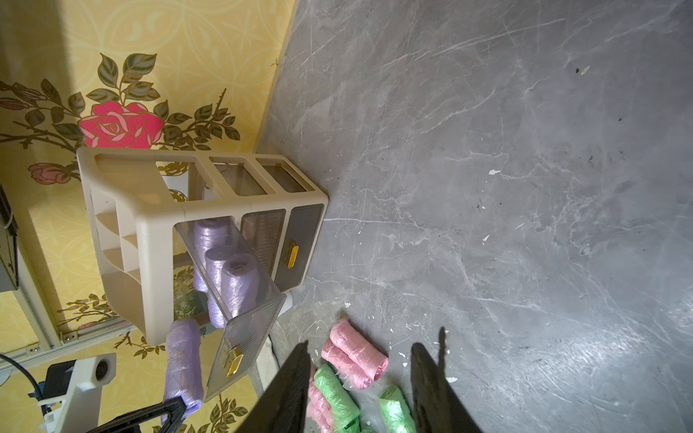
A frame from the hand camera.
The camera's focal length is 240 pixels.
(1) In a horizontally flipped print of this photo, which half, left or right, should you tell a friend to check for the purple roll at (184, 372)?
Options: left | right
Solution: right
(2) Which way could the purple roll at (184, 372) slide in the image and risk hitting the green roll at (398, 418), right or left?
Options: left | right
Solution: right
